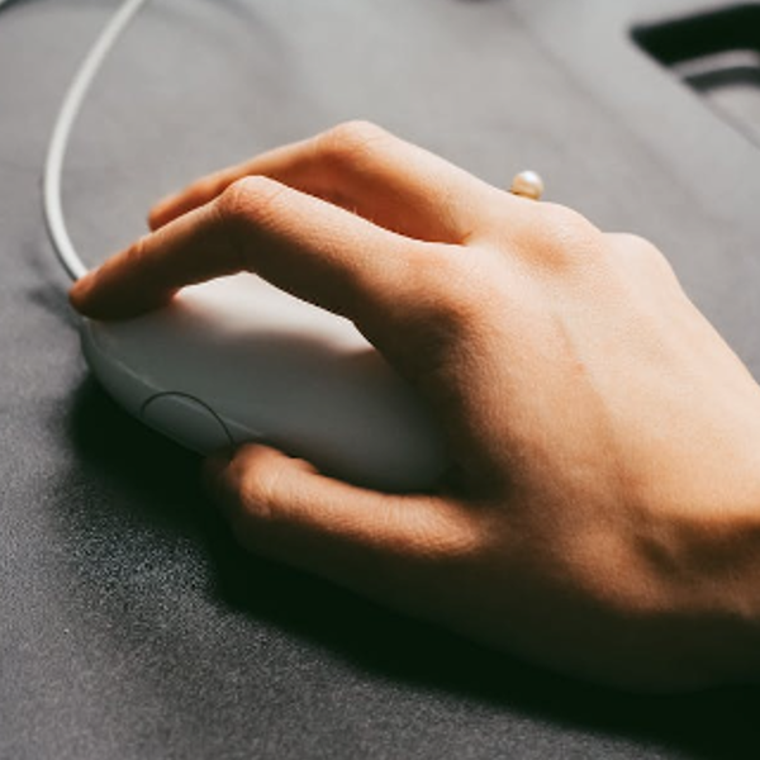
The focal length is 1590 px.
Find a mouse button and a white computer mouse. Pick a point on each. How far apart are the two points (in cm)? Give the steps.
Mouse button: pixel (186, 422), depth ≈ 37.6 cm
White computer mouse: pixel (269, 383), depth ≈ 36.5 cm
Offset across the image ≈ 2.2 cm
Depth offset = 37.6 − 36.5 = 1.1 cm
Straight-line distance = √(offset across the image² + depth offset²) = √(2.2² + 1.1²) = 2.5 cm
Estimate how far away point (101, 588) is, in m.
0.36
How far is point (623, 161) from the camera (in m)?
0.49
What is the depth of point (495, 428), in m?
0.34
